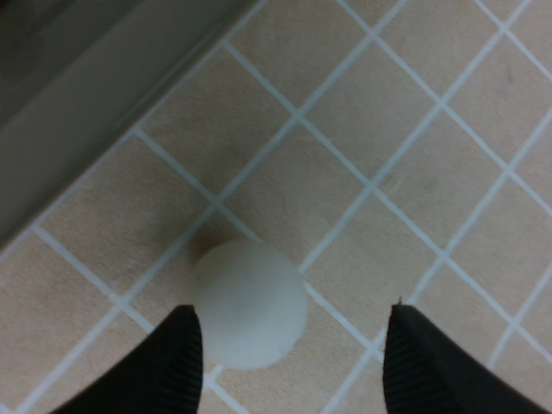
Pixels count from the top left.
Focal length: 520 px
Prompt: What's the camera depth reading for point (19, 306)? Answer in cm. Answer in JSON.
Response: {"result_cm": 16.7}

Prompt: Which is closer to the camera if you compare point (90, 256) and point (545, 291)? Answer in JSON.
Response: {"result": "point (90, 256)"}

Prompt: How far away from the viewer does point (361, 249) sit? Answer in cm. Answer in JSON.
Response: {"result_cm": 19.5}

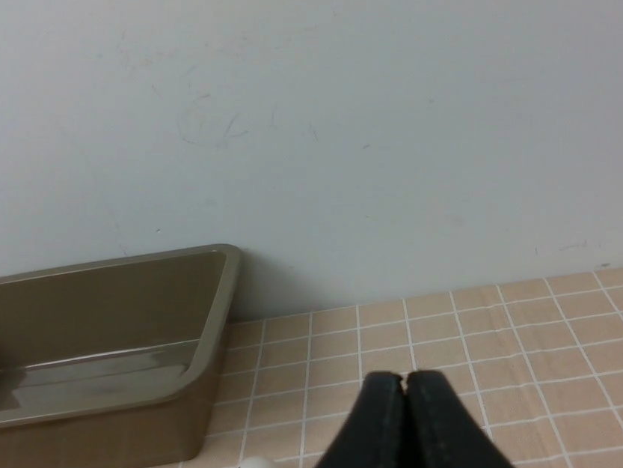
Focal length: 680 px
Prompt: What's the camera depth reading for point (182, 204)? Answer in cm. Answer in JSON.
Response: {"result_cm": 67.2}

Prompt: Which is closer to the camera if you compare point (432, 265) and point (146, 445)? Answer in JSON.
Response: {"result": "point (146, 445)"}

Prompt: How far away from the viewer does point (25, 336) sit? Answer in cm. Answer in JSON.
Response: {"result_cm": 71.4}

